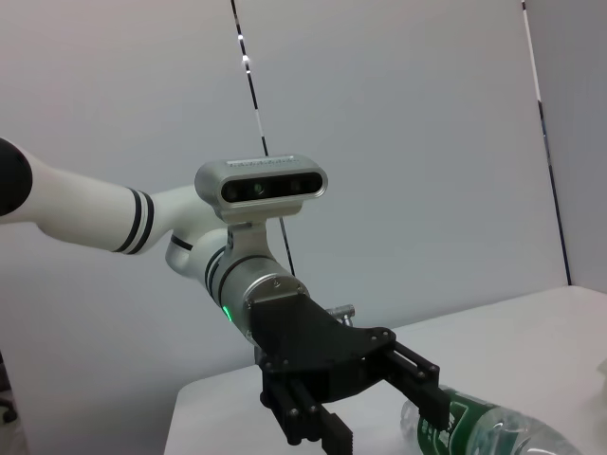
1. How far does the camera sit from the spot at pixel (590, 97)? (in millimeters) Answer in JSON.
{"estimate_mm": 740}
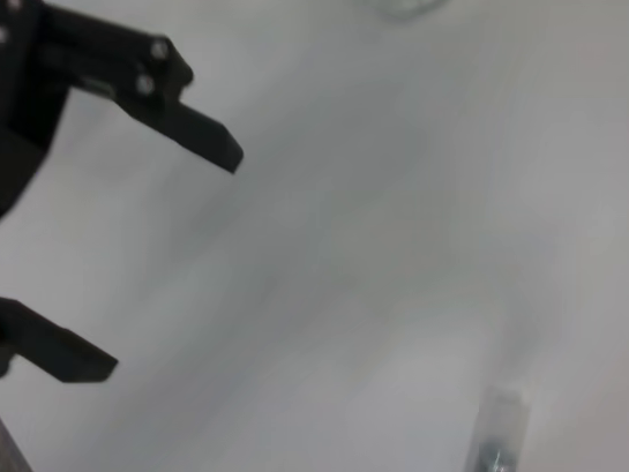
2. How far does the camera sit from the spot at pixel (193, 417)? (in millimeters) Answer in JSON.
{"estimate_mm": 315}
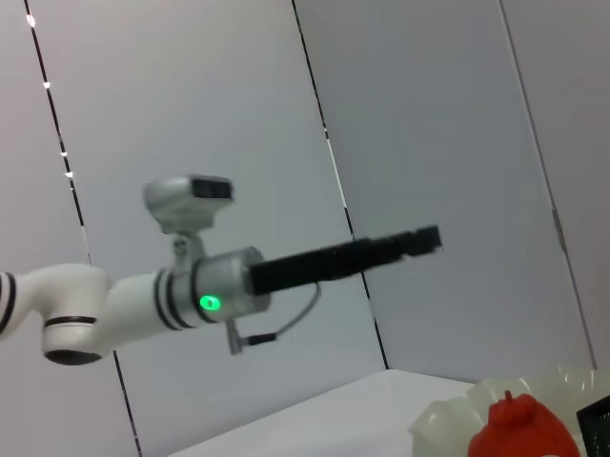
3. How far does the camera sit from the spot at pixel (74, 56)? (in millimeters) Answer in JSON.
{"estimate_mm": 843}
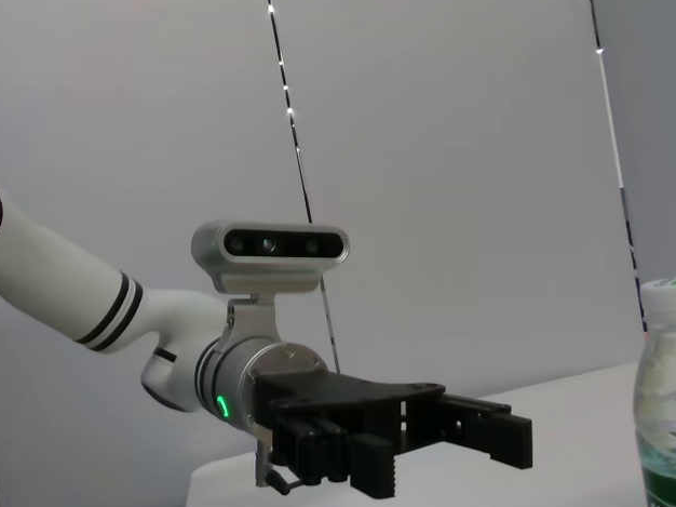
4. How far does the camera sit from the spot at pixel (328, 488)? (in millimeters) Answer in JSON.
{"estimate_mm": 633}
